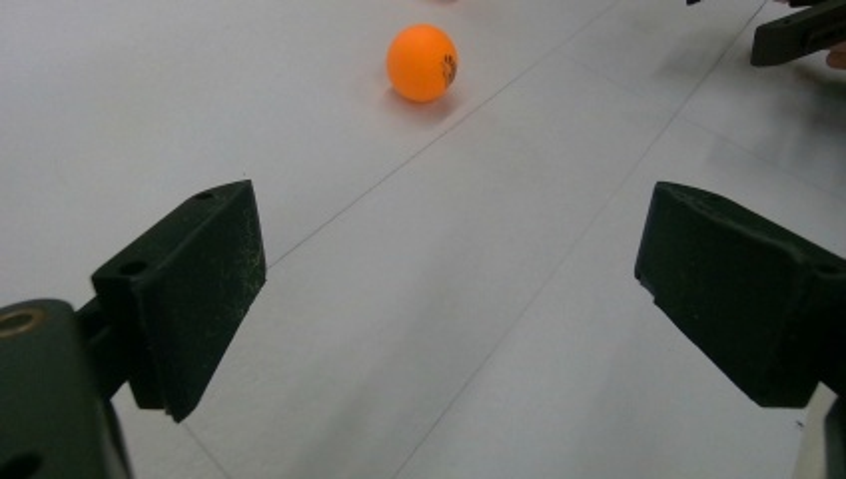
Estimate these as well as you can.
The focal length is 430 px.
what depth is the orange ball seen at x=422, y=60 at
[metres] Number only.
0.225
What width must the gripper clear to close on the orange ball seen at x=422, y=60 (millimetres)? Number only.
38
